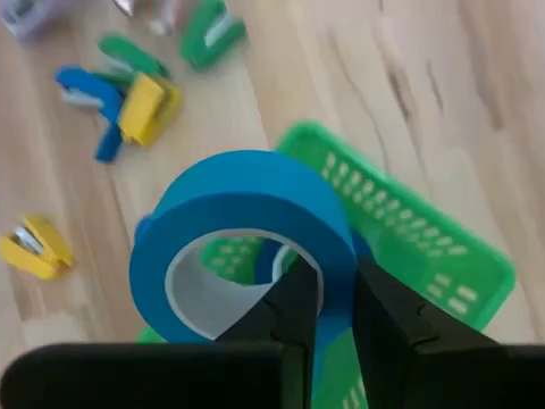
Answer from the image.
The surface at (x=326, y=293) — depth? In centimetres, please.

The surface at (x=326, y=293) appears at a camera distance of 9.4 centimetres.

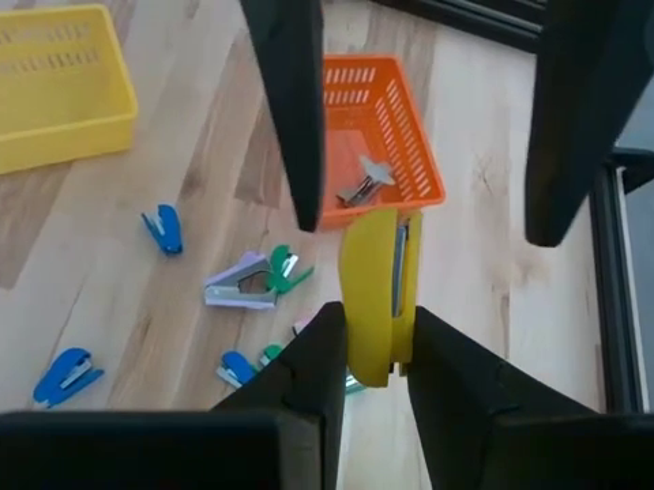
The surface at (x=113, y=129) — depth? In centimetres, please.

The surface at (x=113, y=129) appears at a camera distance of 33.6 centimetres.

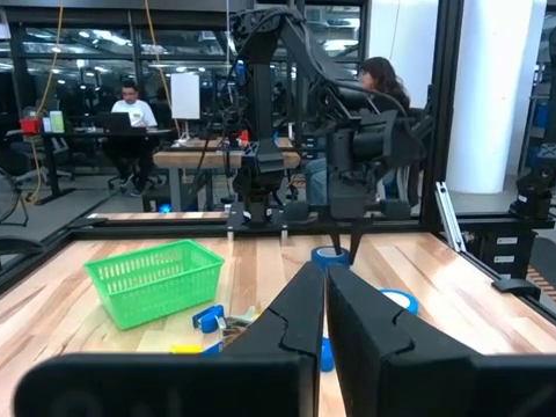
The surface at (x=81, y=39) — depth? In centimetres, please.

The surface at (x=81, y=39) appears at a camera distance of 454.4 centimetres.

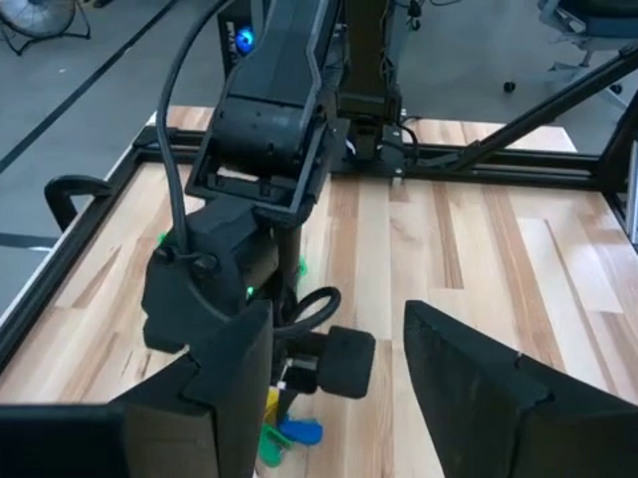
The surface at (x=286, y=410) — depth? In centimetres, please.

The surface at (x=286, y=410) appears at a camera distance of 37.2 centimetres.

